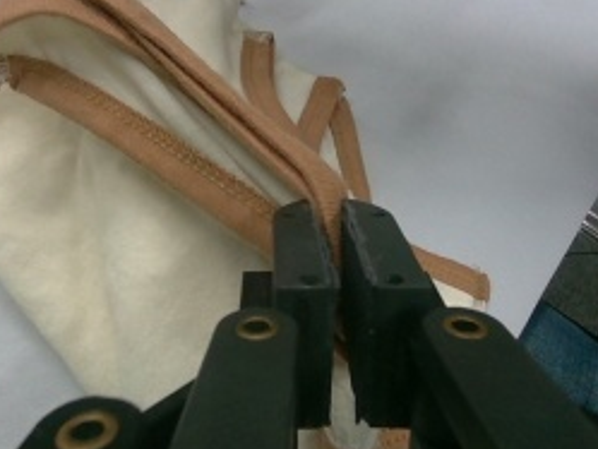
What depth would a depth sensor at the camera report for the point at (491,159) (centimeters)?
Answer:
23.9
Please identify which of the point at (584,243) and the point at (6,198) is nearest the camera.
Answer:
point at (6,198)
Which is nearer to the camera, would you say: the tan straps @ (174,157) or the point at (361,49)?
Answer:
tan straps @ (174,157)
